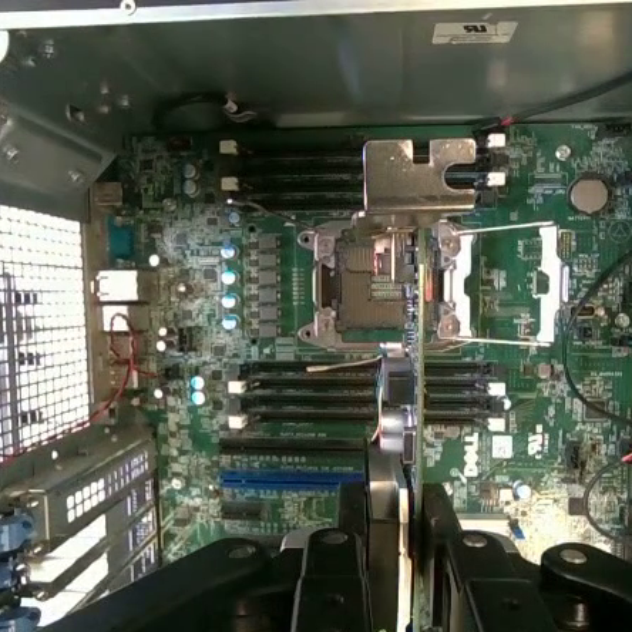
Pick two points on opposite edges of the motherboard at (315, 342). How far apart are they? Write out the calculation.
Real span ≈ 27.7 cm
Edge pixels: (140, 343), (617, 341)
Span in the image = √((617 − 140)² + (343 − 341)²) = 477 px
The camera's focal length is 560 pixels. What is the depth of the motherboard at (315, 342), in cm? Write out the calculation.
Depth = focal length × real span / span in the image = 560 × 27.7 / 477 = 32.5 cm
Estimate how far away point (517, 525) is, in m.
0.329
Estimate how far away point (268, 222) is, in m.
0.328
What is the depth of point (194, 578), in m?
0.094
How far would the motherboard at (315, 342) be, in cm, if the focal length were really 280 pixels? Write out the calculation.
Depth = focal length × real span / span in the image = 280 × 27.7 / 477 = 16.3 cm
